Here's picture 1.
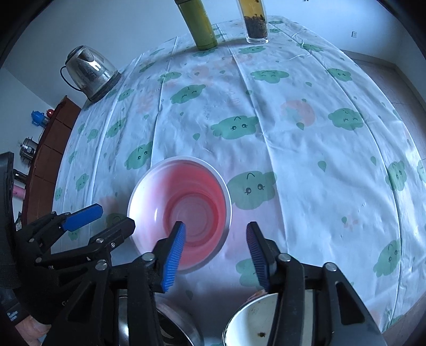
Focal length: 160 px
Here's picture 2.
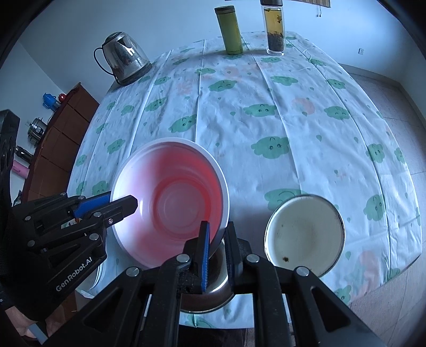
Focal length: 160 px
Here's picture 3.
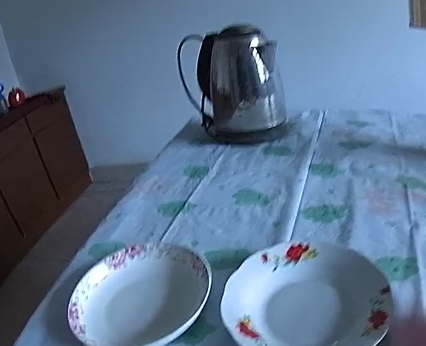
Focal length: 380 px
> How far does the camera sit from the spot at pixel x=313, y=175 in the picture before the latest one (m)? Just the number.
0.227
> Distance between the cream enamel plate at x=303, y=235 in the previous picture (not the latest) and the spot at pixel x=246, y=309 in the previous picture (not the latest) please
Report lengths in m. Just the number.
0.133
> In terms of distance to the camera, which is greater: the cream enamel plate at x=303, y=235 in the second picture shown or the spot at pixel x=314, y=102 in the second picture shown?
spot at pixel x=314, y=102 in the second picture shown
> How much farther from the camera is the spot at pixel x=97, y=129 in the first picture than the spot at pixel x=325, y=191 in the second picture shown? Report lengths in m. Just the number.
0.139
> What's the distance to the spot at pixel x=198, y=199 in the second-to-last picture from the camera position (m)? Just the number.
0.166
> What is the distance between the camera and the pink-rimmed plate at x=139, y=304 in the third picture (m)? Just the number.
0.421
